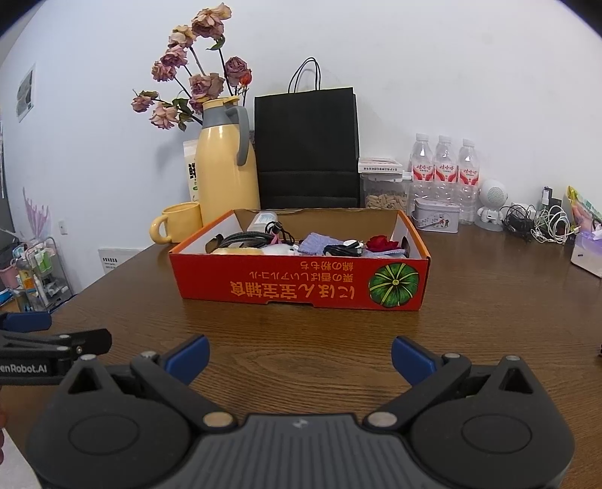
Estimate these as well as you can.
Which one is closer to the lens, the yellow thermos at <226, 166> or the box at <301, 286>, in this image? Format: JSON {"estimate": "box"}
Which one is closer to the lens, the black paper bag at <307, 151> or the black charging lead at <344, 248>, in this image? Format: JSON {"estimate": "black charging lead"}
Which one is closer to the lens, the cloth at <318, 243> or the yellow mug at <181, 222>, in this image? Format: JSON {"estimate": "cloth"}
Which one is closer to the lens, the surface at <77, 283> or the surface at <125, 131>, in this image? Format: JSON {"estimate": "surface at <125, 131>"}
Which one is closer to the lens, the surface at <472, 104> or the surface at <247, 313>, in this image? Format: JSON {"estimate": "surface at <247, 313>"}
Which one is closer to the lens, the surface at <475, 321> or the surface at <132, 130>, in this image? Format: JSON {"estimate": "surface at <475, 321>"}
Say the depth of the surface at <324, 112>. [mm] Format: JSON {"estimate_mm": 565}
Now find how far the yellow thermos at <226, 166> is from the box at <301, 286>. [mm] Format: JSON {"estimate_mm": 349}
